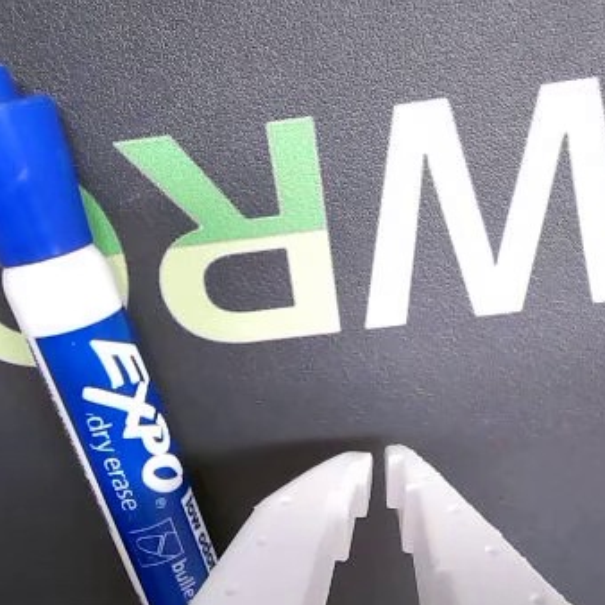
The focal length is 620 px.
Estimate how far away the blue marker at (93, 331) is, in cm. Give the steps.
Actual size ≈ 1.6 cm
Edges: (37, 357), (128, 316)
Size in the image = √((128 - 37)² + (357 - 316)²) = 100 px
Distance from the camera = focal length · actual size / size in the image = 620 · 1.6 / 100 = 9.9 cm
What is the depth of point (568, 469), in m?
0.132
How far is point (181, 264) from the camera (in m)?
0.114
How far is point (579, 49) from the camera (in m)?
0.099
